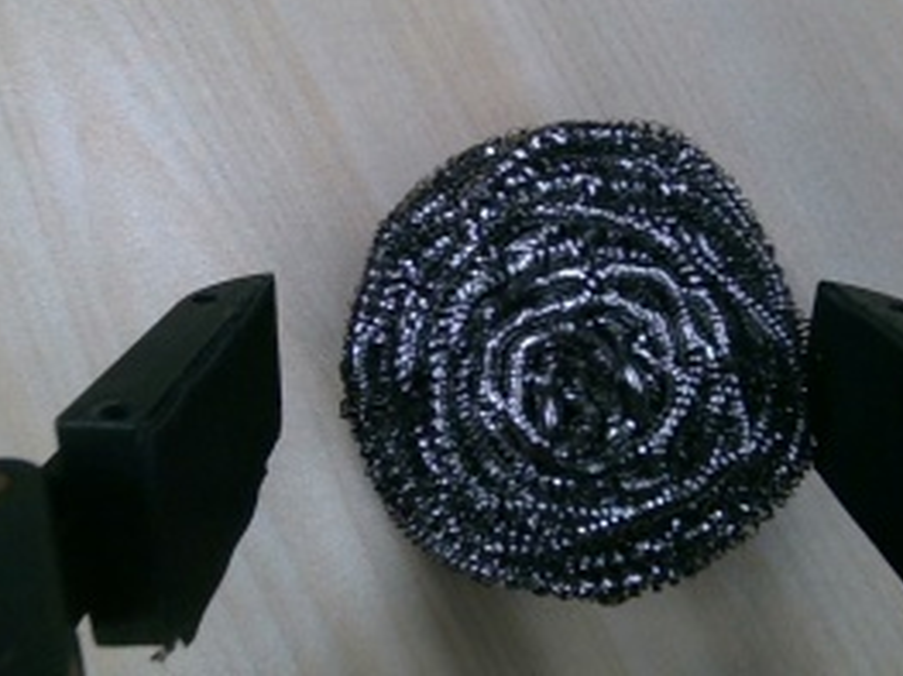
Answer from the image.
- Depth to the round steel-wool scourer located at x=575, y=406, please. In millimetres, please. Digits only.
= 82
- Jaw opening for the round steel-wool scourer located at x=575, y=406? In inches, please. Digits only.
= 2.1
